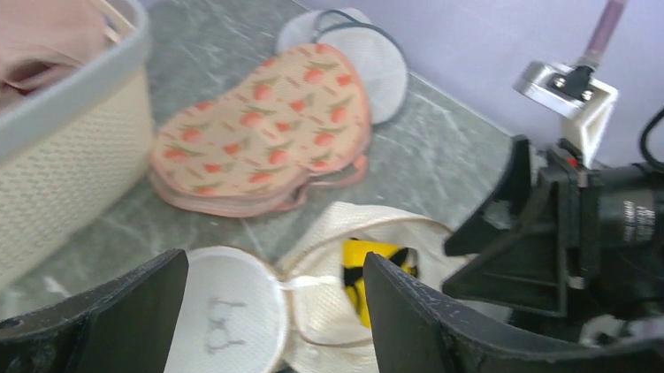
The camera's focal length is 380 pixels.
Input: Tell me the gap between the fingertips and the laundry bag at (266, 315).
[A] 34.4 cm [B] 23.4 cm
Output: B
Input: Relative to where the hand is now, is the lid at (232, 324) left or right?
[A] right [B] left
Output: B
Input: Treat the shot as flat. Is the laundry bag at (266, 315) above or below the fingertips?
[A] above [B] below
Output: B
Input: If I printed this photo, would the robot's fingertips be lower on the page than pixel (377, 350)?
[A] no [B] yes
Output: A
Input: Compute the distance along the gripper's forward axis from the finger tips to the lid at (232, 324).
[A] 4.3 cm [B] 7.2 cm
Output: B
